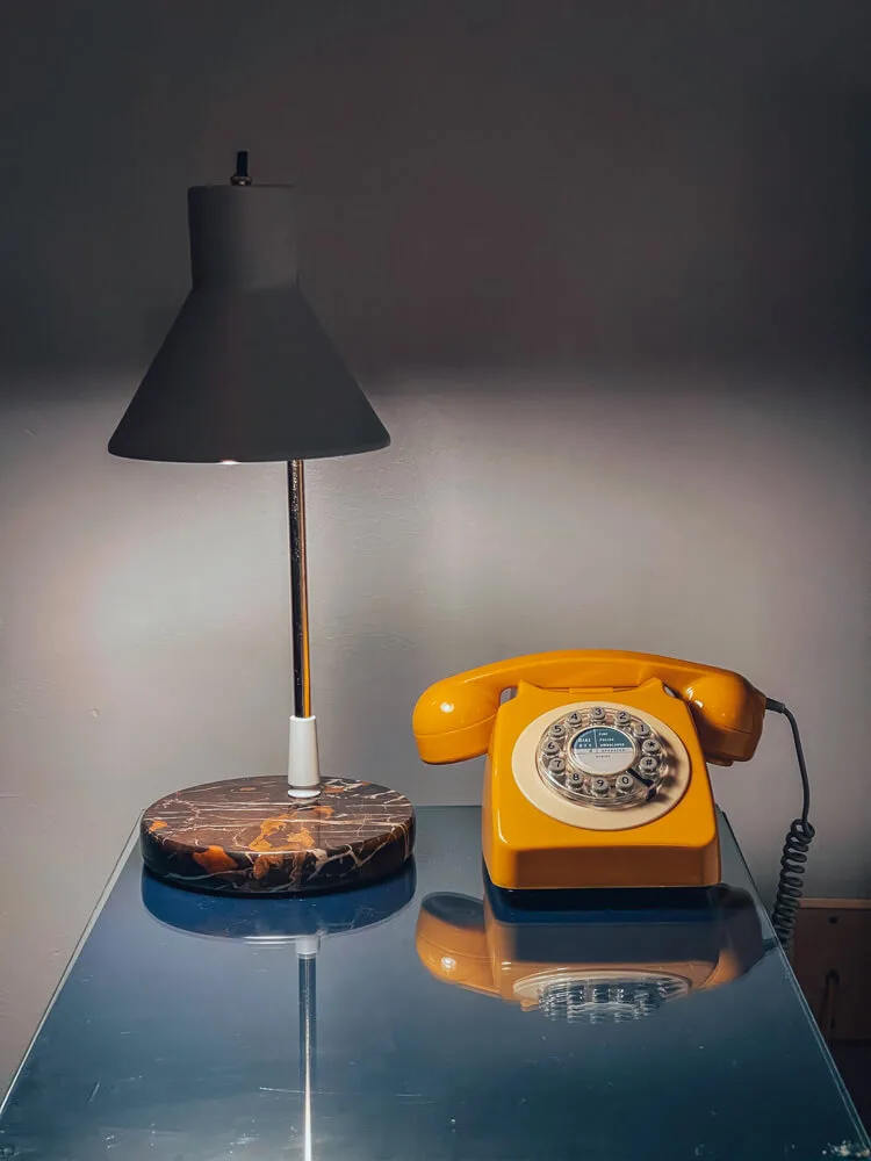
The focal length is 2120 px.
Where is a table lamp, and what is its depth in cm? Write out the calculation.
Position in the image: (225, 419)
Endpoints: (237, 158), (283, 889)
Apparent size = √((283 - 237)² + (889 - 158)²) = 732 px
True size ≈ 45.0 cm
Distance from the camera = focal length · true size / apparent size = 2120 · 45.0 / 732 = 130.3 cm
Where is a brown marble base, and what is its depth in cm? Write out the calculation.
Position in the image: (278, 836)
Endpoints: (141, 841), (412, 834)
Apparent size = √((412 - 141)² + (841 - 834)²) = 271 px
True size ≈ 17.2 cm
Distance from the camera = focal length · true size / apparent size = 2120 · 17.2 / 271 = 134.6 cm
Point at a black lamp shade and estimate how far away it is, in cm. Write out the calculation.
Position in the image: (246, 350)
Endpoints: (239, 185), (251, 461)
Apparent size = √((251 - 239)² + (461 - 185)²) = 276 px
True size ≈ 16.8 cm
Distance from the camera = focal length · true size / apparent size = 2120 · 16.8 / 276 = 129.0 cm
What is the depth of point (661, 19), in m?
1.479
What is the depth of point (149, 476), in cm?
154.6
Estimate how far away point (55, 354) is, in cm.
152.4
